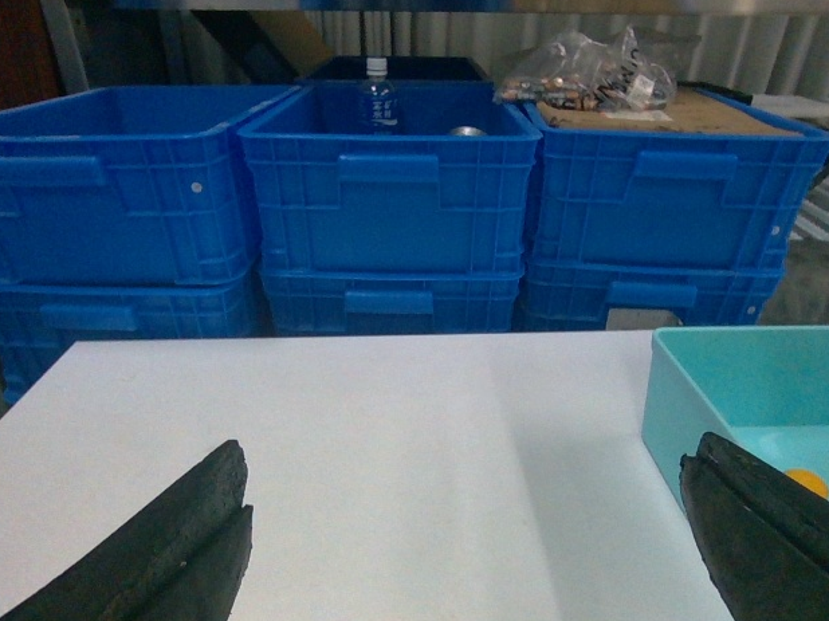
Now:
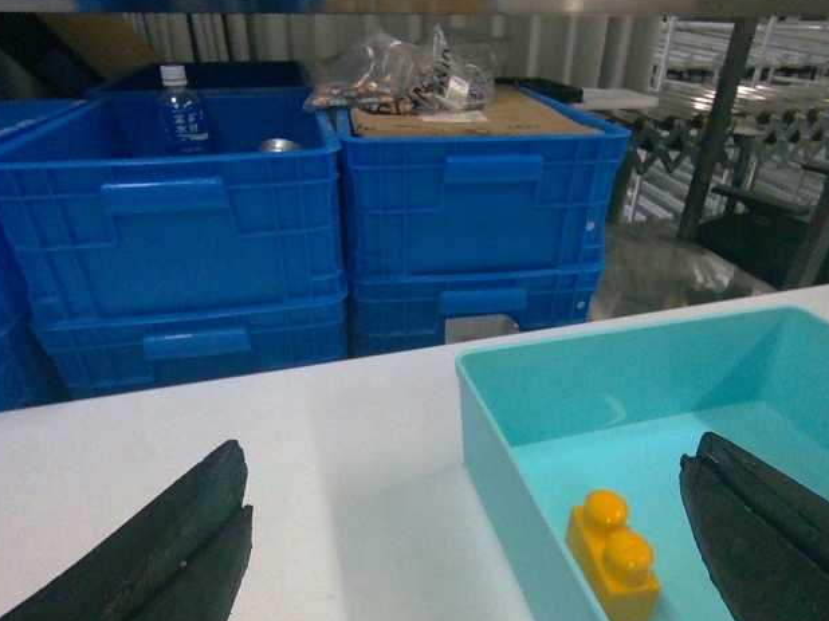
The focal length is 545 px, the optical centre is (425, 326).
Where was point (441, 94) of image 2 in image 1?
[625, 92]
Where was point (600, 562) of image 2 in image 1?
hidden
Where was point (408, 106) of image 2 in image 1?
[592, 103]
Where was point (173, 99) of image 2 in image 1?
[373, 88]
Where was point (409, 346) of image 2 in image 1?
[570, 331]
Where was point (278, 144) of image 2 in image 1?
[466, 131]
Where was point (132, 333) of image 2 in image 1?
[336, 287]
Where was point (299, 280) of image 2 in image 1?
[485, 255]
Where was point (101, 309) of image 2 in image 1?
[315, 263]
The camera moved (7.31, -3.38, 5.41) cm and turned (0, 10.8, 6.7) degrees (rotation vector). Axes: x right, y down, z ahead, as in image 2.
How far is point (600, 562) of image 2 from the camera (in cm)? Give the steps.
Same point in image 1: hidden, so can't triangulate
Depth ≈ 30.9 cm
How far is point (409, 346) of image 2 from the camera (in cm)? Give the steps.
Same point in image 1: (570, 331)
Lens distortion: small
With the camera's turn undone = (570, 331) rotated by (0, -10.8, -6.7) degrees = (464, 320)
Shift in x = 464 - 409 = 55 px
Pixels from centre = 464 - 425 = 39 px
Depth = (focal length · move right - pixels from centre · move ahead) / shift = (545 · 7.31 - 39 · 5.41) / 55 = (3983.95 - 210.99) / 55 = 3772.96 / 55 = 68.6 cm
